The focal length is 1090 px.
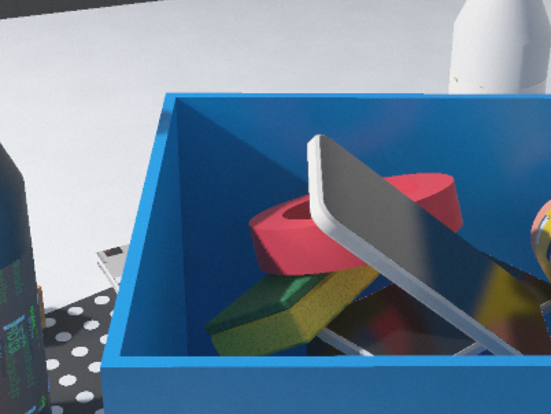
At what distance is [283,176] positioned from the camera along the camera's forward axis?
0.660 m

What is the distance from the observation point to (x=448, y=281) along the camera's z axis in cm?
49.2

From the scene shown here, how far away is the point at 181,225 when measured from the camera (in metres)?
0.677

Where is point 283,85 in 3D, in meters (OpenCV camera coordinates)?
(0.008, -0.135, 1.212)

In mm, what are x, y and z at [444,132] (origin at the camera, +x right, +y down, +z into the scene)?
(101, -44, 645)

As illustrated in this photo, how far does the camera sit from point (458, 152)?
2.139ft

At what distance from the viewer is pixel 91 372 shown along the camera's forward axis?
0.767 meters

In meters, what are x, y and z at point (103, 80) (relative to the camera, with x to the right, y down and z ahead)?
(-0.193, -0.142, 1.225)

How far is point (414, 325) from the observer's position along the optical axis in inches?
22.38

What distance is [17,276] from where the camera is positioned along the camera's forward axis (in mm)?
616

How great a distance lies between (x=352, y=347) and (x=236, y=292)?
16.8cm

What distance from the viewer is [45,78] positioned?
1.228 metres

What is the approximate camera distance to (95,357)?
782mm

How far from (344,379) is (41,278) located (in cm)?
50.1
